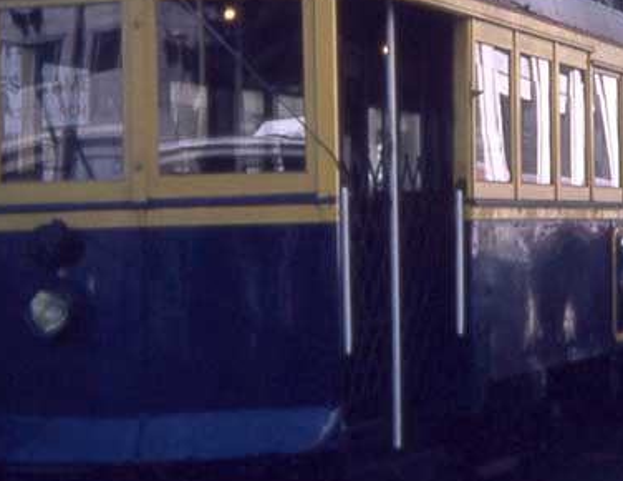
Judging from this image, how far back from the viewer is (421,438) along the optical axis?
10.3 m

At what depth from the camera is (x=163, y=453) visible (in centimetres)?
904

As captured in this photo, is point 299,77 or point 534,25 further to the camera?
point 534,25

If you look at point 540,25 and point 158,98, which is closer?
point 158,98

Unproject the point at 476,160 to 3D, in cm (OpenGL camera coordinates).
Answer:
(90, 44, -1085)

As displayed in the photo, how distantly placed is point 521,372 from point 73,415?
10.8 feet

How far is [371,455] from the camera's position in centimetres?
963

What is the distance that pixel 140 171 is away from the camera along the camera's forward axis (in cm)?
933

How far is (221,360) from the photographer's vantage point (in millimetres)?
9293

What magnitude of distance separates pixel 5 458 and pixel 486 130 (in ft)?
11.2

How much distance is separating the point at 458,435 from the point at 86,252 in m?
2.80

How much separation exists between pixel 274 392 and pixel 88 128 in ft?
5.02

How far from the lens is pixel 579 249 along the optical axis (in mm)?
12879

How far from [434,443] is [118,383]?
2050 mm

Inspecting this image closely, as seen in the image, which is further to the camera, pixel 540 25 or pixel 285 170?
pixel 540 25

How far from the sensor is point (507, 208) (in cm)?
1137

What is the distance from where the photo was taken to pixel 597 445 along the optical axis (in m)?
15.4

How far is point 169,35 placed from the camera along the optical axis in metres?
9.36

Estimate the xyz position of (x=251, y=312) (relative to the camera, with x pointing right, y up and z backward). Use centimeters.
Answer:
(-28, -34, -934)

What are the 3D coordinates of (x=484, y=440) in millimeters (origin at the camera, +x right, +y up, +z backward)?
(1017, -1172, -11730)

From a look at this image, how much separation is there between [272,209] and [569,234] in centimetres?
377
